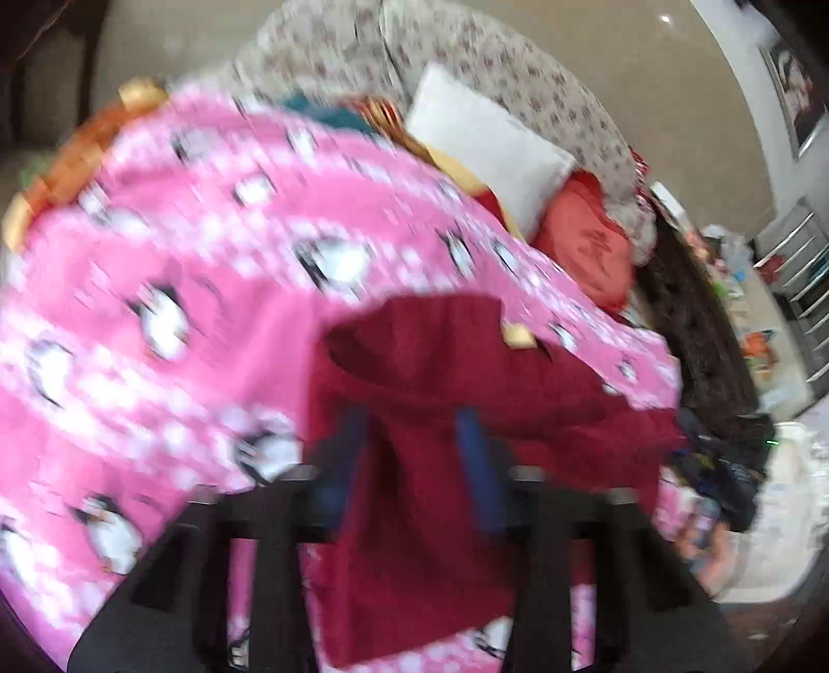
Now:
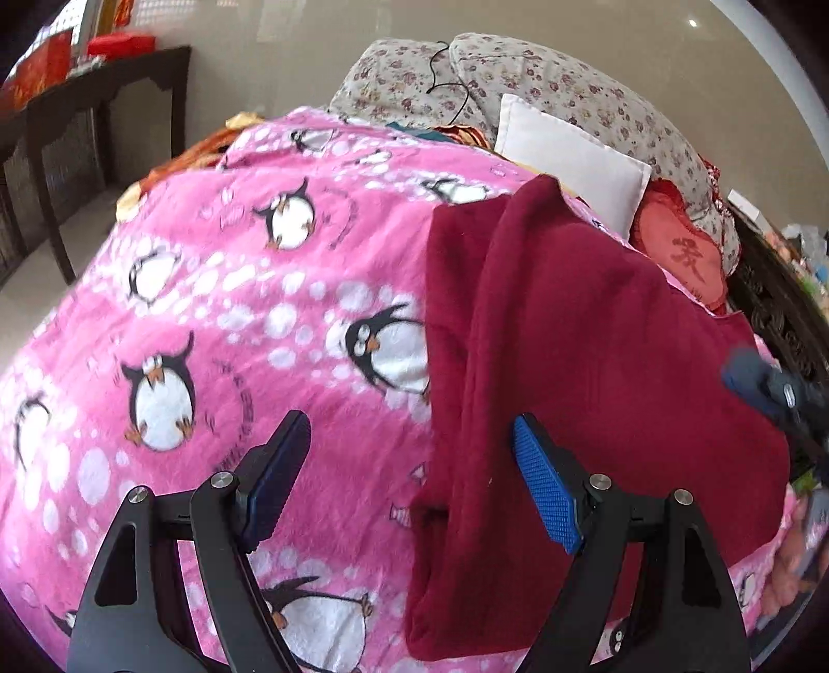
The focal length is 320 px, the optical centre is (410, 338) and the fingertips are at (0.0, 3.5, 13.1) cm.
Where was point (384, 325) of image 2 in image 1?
[261, 437]
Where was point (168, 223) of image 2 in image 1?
[50, 302]
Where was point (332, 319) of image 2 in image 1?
[220, 437]
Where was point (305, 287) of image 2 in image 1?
[190, 408]
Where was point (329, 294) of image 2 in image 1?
[213, 414]
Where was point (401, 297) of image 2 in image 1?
[276, 415]
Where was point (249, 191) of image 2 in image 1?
[119, 274]
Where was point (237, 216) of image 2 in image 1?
[112, 307]
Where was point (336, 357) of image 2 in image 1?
[230, 469]
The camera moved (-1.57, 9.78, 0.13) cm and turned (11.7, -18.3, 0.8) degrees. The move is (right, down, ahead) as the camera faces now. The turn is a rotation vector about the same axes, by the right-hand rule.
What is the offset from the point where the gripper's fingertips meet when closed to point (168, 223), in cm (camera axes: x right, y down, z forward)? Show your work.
Same point in image 1: (50, 302)
Lens distortion: too large to triangulate
Depth by eye ~ 18.4 cm
Right of the camera ~ -18.8 cm
Down from the camera ~ -9.0 cm
From the fingertips = (right, down, depth) - fingertips = (-18.8, -9.0, 18.4) - (0.0, 3.5, 13.1) = (-18.8, -12.5, 5.3) cm
Between the fingers? no
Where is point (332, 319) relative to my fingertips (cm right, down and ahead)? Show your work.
Same point in image 1: (220, 437)
Lens distortion: too large to triangulate
Depth by eye ~ 15.8 cm
Right of the camera = (x - centre x) * depth / focal length = (332 - 410) * 15.8 / 320 = -3.9 cm
Down from the camera = (y - centre y) * depth / focal length = (319 - 338) * 15.8 / 320 = -0.9 cm
From the fingertips = (right, down, depth) - fingertips = (-3.9, -0.9, 15.8) - (0.0, 3.5, 13.1) = (-3.9, -4.4, 2.7) cm
Between the fingers? no
